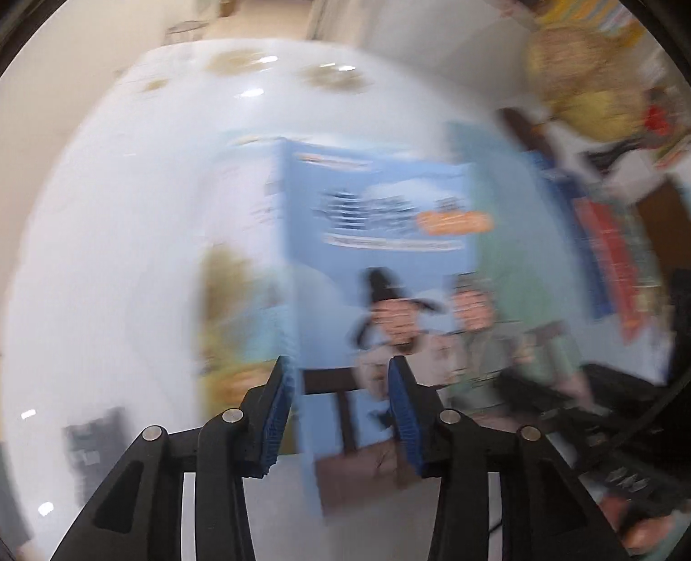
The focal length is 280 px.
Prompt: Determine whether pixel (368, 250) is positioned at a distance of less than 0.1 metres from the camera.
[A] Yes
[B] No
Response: B

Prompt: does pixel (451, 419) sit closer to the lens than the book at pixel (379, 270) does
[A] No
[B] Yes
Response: B

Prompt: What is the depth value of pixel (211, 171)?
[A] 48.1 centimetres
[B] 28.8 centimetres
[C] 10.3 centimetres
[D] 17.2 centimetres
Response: D

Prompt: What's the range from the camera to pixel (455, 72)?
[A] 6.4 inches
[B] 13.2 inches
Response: B

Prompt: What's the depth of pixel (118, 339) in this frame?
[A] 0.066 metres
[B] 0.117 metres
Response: B

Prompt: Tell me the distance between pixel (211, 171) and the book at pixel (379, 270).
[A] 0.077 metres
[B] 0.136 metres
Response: B

